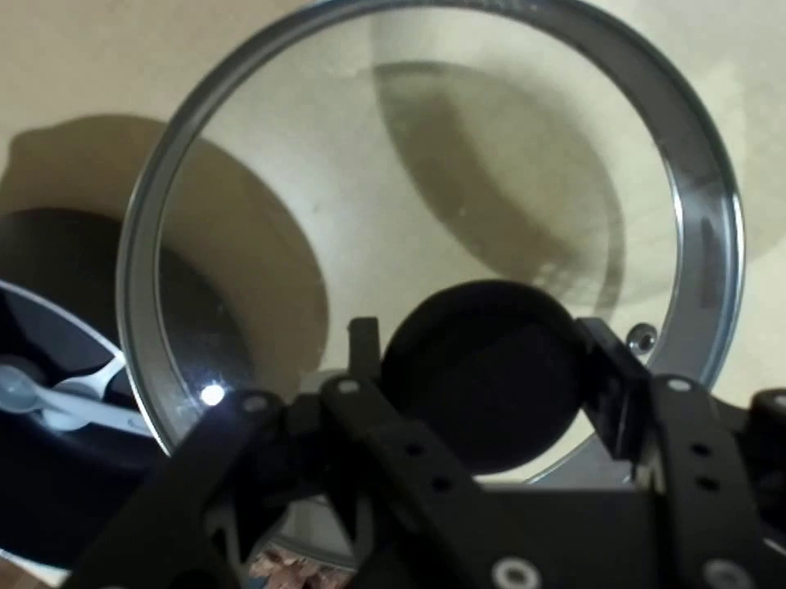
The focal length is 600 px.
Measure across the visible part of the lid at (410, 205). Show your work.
Physical size ≈ 21.1 cm
Opposite edges: (122, 241), (729, 167)
Size in pixels = √((729 − 122)² + (241 − 167)²) = 611 px
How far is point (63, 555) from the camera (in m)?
0.372
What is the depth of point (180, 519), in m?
0.086
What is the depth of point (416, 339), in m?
0.144
